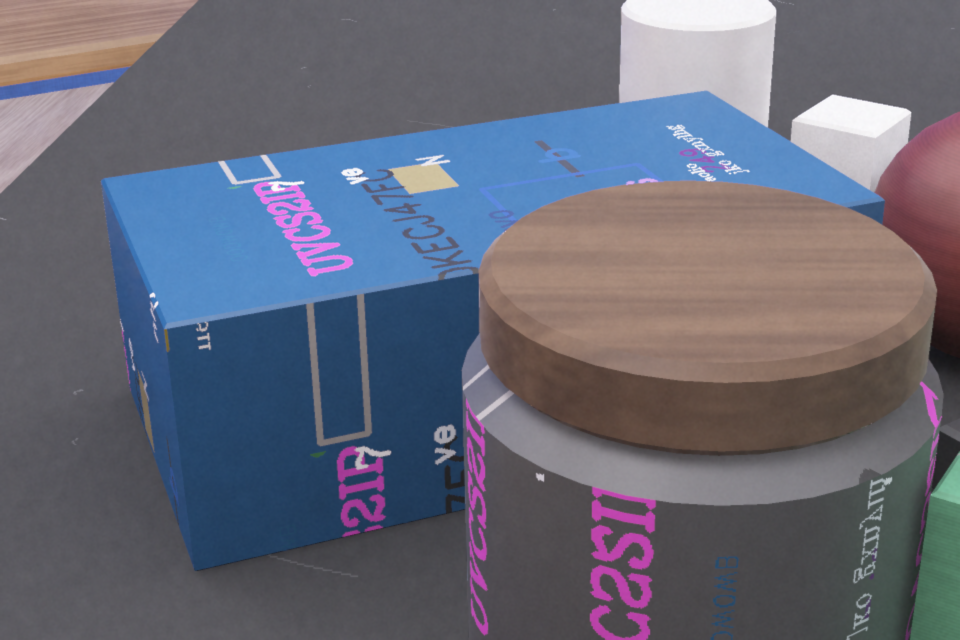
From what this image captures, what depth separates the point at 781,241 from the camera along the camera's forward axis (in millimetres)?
244

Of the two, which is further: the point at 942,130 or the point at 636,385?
the point at 942,130

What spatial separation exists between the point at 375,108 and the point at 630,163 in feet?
0.78

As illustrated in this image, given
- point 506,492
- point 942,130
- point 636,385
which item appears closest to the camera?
point 636,385

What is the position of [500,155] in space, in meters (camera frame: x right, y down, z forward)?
(0.005, -0.041, 0.378)

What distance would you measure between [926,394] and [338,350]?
0.13 m

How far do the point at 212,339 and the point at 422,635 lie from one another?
2.87 inches

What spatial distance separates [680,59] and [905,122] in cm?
9.5

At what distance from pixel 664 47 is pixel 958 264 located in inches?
4.72

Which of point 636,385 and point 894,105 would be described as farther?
point 894,105

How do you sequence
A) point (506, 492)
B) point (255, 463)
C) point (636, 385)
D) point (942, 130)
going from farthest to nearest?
point (942, 130) → point (255, 463) → point (506, 492) → point (636, 385)

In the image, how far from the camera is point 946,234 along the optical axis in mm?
369

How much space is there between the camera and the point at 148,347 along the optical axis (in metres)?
0.33

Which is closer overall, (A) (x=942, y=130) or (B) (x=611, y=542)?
(B) (x=611, y=542)

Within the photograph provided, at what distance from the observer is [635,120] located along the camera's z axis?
1.310 feet

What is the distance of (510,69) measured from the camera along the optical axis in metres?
0.63

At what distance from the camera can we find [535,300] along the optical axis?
0.742 ft

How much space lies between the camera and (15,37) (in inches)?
62.03

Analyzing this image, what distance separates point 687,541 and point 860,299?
0.146 feet

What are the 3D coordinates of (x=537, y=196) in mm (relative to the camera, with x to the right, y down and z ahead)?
(13, -29, 354)

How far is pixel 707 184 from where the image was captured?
0.27 meters

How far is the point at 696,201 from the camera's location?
25.9cm

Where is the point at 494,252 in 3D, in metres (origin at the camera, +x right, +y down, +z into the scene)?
(0.002, -0.011, 0.242)
